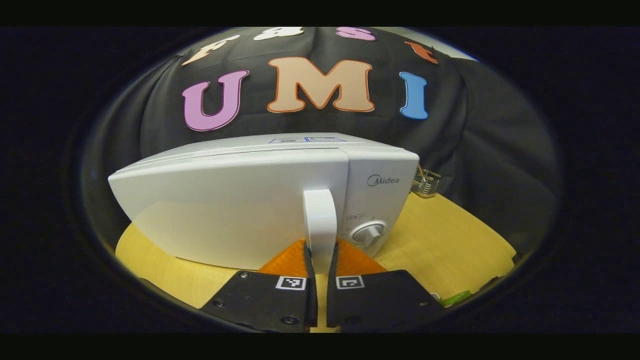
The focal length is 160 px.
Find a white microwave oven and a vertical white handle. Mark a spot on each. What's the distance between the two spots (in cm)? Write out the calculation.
White microwave oven: at (240, 200), depth ~ 13.1 cm
Vertical white handle: at (320, 220), depth ~ 11.6 cm
Difference in the image plane ~ 7.4 cm
Depth difference = 13.1 - 11.6 = 1.5 cm
Distance = sqrt(difference in the image plane**2 + depth difference**2) = sqrt(7.4**2 + 1.5**2) = 7.6 cm
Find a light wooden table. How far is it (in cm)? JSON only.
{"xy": [450, 235], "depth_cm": 29.5}
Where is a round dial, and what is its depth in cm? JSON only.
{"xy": [369, 232], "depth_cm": 16.6}
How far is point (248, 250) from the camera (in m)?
0.168
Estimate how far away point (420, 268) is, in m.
0.221
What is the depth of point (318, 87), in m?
0.435
